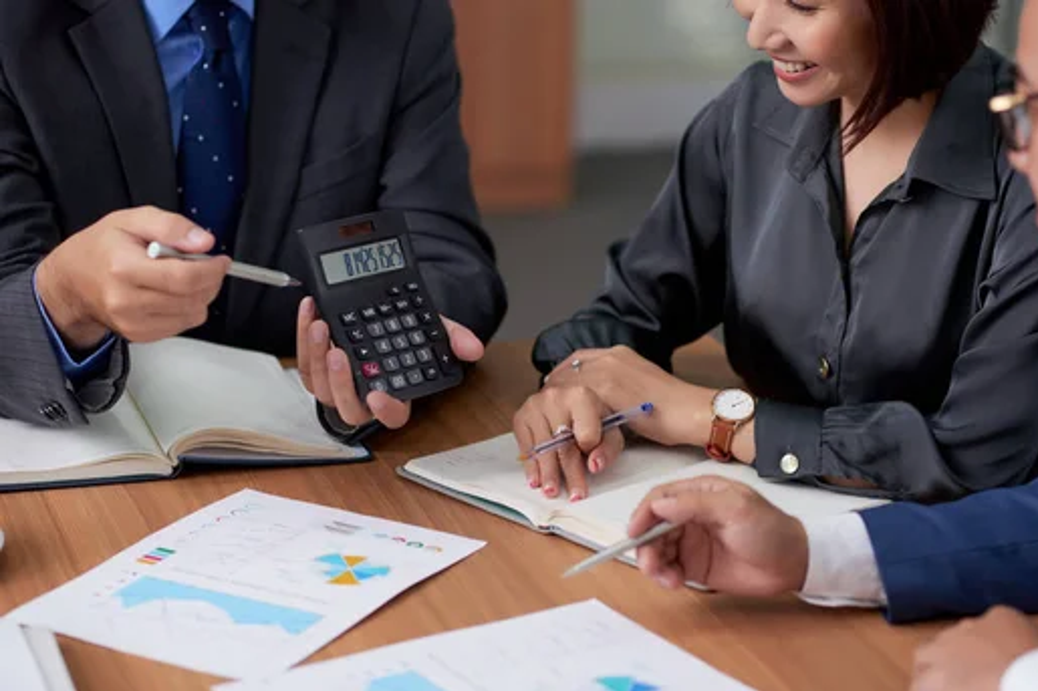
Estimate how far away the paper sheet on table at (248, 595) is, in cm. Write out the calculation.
Edge pixels: (10, 615), (482, 542)
True span ~ 37.3 cm
Apparent span = sqrt((482 - 10)**2 + (615 - 542)**2) = 478 px
Focal length ~ 1660 px
Distance from the camera = focal length * true span / apparent span = 1660 * 37.3 / 478 = 129.5 cm
